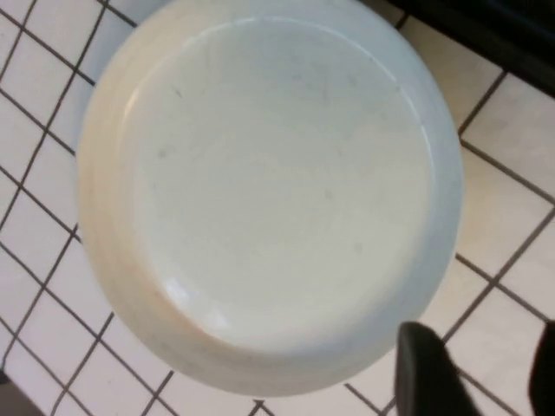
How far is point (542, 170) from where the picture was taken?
248mm

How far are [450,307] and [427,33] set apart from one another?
137 millimetres

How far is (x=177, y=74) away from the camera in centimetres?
30.4

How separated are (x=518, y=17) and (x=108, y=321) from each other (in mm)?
312

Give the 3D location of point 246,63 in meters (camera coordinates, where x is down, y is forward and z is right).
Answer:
(-0.083, 0.290, -0.013)

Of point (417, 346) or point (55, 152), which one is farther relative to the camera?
point (55, 152)

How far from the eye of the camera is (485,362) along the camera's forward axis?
0.873 feet

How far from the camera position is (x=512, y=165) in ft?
0.830

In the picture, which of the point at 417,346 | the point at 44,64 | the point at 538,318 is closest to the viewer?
the point at 417,346

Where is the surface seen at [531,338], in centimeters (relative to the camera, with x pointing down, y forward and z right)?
(6.0, 25.6, 12.6)

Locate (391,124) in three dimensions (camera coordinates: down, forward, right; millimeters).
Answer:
(-45, 263, 61)

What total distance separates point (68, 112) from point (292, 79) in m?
0.164

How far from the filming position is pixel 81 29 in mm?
338

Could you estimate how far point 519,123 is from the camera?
24.9cm

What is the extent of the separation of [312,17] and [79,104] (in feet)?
0.555

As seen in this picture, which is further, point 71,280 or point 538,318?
point 71,280

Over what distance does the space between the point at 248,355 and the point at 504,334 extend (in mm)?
137

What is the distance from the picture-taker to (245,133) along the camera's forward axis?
0.292 metres

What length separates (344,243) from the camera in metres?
0.278

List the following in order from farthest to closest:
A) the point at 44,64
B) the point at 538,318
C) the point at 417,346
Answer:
the point at 44,64 > the point at 538,318 > the point at 417,346

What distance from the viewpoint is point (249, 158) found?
0.293 meters

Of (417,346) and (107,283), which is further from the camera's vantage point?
(107,283)

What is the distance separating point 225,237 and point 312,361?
8.5cm
